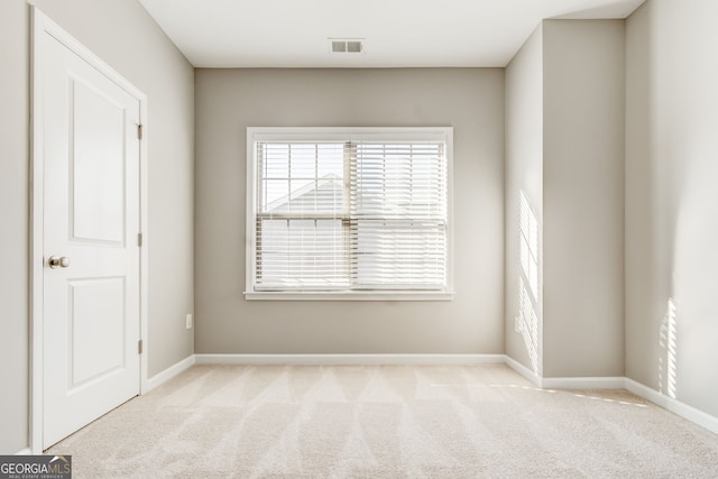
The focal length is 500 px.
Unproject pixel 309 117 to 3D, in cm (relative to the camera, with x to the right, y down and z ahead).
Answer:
(-46, -112, 455)

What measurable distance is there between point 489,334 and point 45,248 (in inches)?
139

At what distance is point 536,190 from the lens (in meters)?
3.78

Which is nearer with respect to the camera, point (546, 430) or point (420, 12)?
point (546, 430)

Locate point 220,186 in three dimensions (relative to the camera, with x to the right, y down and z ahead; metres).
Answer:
(-1.26, -0.48, 4.53)

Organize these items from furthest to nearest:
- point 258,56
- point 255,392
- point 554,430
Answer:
point 258,56 → point 255,392 → point 554,430

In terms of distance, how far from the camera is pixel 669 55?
3174 millimetres

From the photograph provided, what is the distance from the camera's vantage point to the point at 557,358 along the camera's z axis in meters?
3.65

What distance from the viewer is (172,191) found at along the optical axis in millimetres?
4012

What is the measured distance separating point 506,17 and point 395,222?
6.18 feet

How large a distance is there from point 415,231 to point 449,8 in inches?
73.9

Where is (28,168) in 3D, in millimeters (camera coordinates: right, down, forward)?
(-1526, -326, 2297)

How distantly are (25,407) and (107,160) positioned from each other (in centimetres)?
145

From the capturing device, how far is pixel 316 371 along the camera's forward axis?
4.15 m

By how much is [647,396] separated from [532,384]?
756mm

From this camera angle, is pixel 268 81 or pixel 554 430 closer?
pixel 554 430

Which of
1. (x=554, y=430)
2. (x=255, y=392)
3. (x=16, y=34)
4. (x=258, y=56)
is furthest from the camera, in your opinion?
(x=258, y=56)

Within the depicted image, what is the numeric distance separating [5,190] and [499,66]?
3939 mm

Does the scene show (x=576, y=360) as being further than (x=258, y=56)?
No

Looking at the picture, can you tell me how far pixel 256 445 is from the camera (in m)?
2.49

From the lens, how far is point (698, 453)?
242 centimetres

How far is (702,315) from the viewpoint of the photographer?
9.36 feet

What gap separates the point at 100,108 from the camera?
2.93 meters
